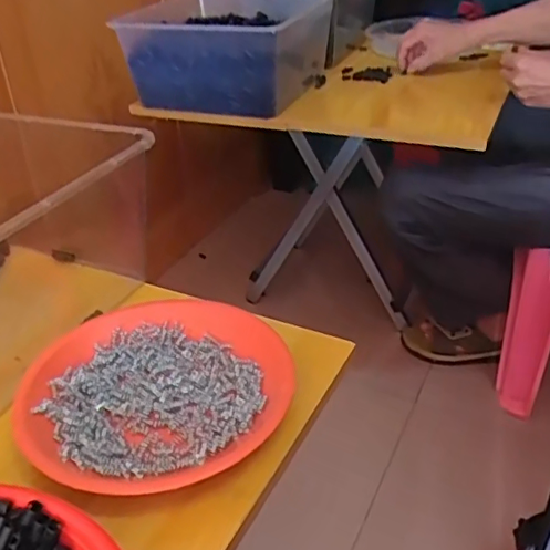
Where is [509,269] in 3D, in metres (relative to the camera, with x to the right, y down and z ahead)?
(0.390, -0.009, 1.048)

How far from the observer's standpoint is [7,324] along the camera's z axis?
21.46 inches

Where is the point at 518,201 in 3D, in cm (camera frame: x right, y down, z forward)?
(35.6, -10.7, 92.2)

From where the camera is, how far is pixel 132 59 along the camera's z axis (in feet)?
3.273

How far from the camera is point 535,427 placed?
3.644 ft

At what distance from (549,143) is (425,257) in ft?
0.959

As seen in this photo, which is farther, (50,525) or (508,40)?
(508,40)

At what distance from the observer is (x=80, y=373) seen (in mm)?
479

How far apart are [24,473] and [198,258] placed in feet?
4.024

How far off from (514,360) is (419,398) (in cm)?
18.4

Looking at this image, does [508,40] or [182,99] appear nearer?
[182,99]

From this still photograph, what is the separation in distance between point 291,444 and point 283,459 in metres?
0.017

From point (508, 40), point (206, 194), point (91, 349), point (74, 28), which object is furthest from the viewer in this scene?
point (206, 194)

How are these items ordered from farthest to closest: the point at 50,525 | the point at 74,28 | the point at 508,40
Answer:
the point at 508,40, the point at 74,28, the point at 50,525

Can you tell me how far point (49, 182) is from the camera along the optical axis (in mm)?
1150

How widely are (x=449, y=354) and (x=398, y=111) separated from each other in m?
0.478

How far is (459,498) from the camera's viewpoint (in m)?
1.015

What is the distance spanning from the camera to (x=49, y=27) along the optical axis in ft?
3.334

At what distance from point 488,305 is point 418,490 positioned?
0.351 meters

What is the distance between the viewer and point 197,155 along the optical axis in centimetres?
147.8

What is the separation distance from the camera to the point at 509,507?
39.40 inches

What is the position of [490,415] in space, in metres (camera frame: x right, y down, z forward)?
(0.393, 0.256, 1.148)

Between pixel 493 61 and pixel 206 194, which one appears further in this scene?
pixel 206 194
